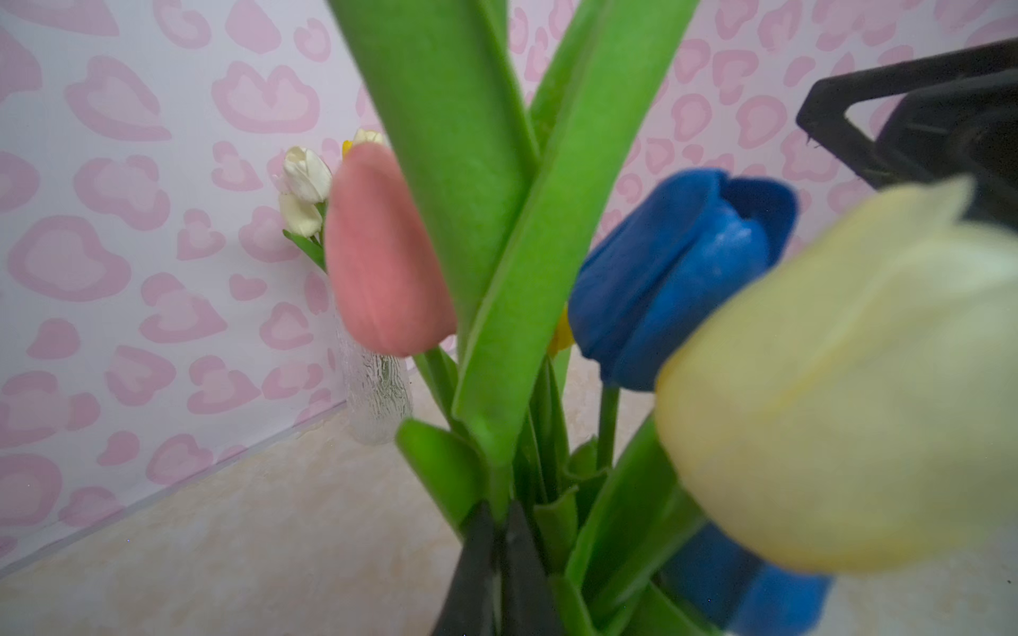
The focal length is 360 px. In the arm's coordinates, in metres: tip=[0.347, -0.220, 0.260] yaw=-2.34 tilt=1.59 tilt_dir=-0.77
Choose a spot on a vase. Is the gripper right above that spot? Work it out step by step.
Vase: at (379, 405)
Going straight down, the gripper lands at: (492, 523)
Gap right in the picture: about -0.141 m
Gap up in the picture: about 0.295 m
Picture right, in the arm's axes = (cos(yaw), sin(yaw)) = (cos(-2.34), sin(-2.34)) = (-0.696, -0.718)
Picture up, in the arm's axes = (-sin(yaw), cos(yaw)) = (0.718, -0.696)
Move = gap right * picture right + gap up * picture up = -0.141 * (-0.696, -0.718) + 0.295 * (0.718, -0.696) = (0.310, -0.104) m
Goal = tip + move = (0.347, -0.220) + (0.310, -0.104) = (0.657, -0.324) m
Length of the move = sqrt(0.310^2 + (-0.104)^2) = 0.327 m
Lined up (within 0.02 m)? 0.327 >= 0.02, so no
